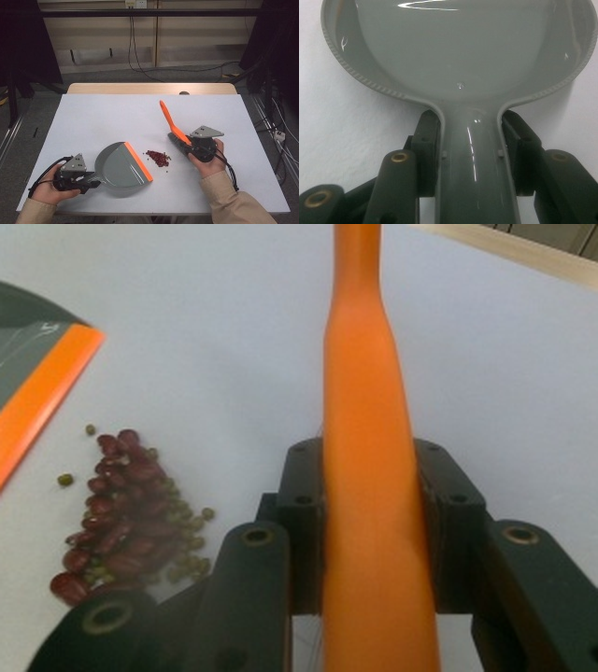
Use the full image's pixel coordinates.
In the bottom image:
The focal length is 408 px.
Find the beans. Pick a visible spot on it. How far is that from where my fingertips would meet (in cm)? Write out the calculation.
Where the fingertips would meet: pixel (358, 471), depth ≈ 11.2 cm
Beans: pixel (124, 508), depth ≈ 15.2 cm
Forward = object depth - fingertip depth = 15.2 - 11.2 = 4.0 cm
Right of the fingertips ≈ -8.5 cm
Down from the fingertips ≈ 1.7 cm
Distance = sqrt(forward^2 + right^2 + down^2) = sqrt(4.0^2 + (-8.5)^2 + 1.7^2) = 9.5 cm
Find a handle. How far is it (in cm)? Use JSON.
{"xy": [365, 411], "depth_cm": 10.2}
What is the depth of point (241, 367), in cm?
22.0
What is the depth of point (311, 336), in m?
0.24
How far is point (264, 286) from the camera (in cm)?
27.2
